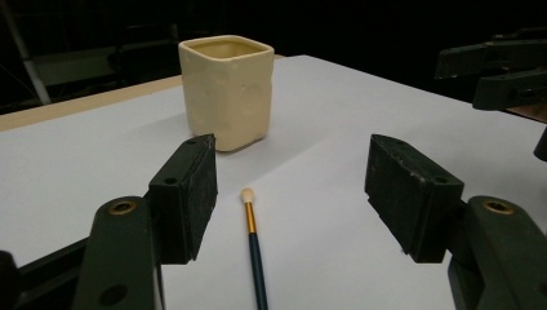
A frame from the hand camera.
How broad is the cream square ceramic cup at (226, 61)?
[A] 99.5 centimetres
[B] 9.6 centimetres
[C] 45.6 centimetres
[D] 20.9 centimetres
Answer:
[B]
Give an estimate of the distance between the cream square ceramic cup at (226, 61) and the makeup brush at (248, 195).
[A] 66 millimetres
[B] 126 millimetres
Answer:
[B]
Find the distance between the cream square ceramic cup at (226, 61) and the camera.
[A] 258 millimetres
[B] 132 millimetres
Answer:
[A]
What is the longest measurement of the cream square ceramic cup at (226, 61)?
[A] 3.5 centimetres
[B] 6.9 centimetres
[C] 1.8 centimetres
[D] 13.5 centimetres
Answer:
[D]
